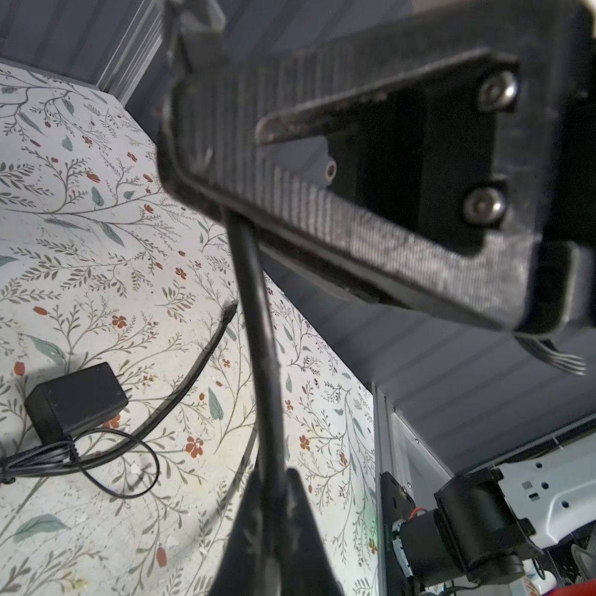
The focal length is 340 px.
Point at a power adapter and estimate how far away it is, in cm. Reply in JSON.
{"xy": [75, 402], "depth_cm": 21.4}
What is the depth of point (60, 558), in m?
0.18
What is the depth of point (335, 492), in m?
0.40
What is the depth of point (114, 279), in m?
0.34
